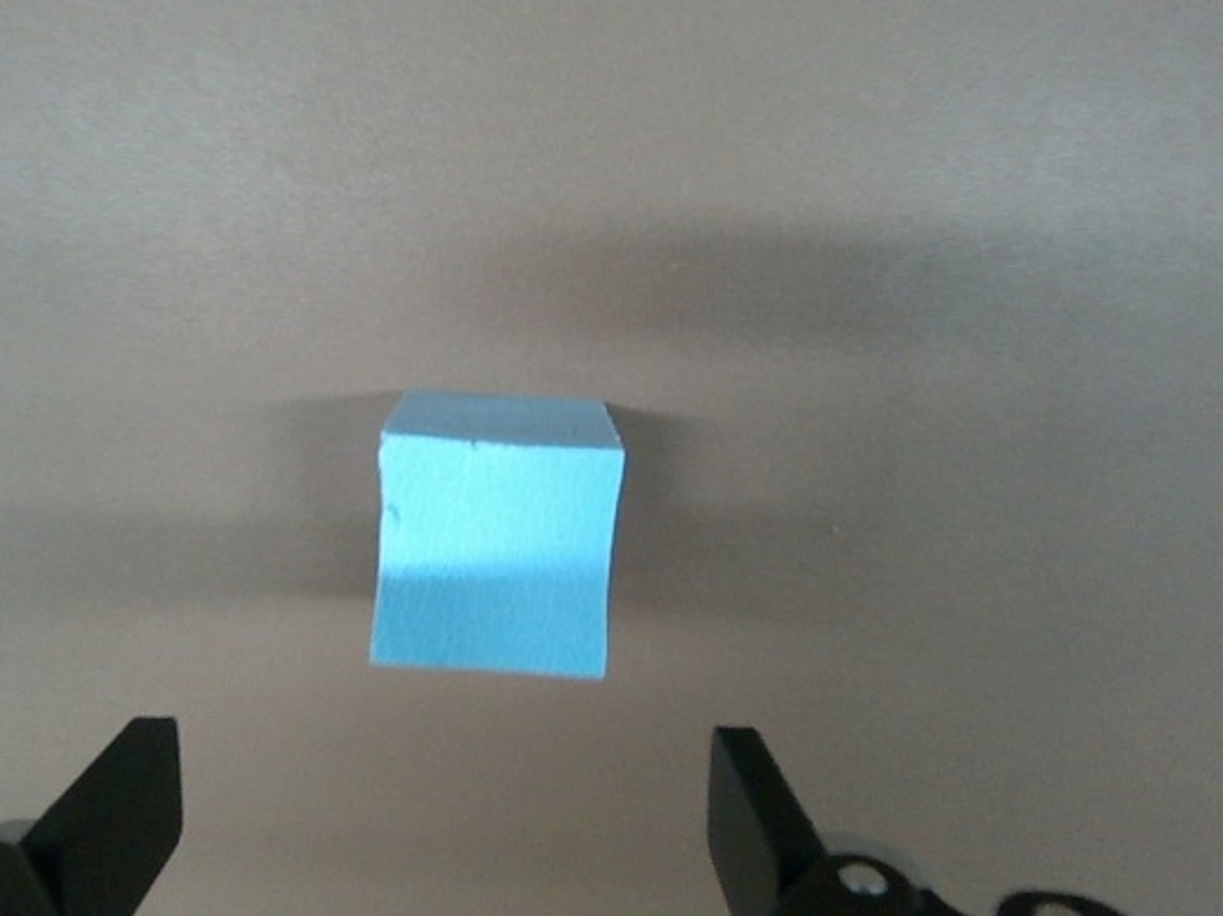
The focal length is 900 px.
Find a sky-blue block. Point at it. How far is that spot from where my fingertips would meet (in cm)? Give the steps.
Where the fingertips would meet: pixel (445, 778), depth ≈ 16.4 cm
Sky-blue block: pixel (498, 484), depth ≈ 21.0 cm
Ahead = object depth - fingertip depth = 21.0 - 16.4 = 4.6 cm
Right of the fingertips ≈ 0.9 cm
Down from the fingertips ≈ -5.1 cm
Total distance = sqrt(ahead^2 + right^2 + down^2) = sqrt(4.6^2 + 0.9^2 + (-5.1)^2) = 6.9 cm
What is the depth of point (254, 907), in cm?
30.0
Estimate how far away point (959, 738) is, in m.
0.29
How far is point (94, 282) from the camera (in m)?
0.26
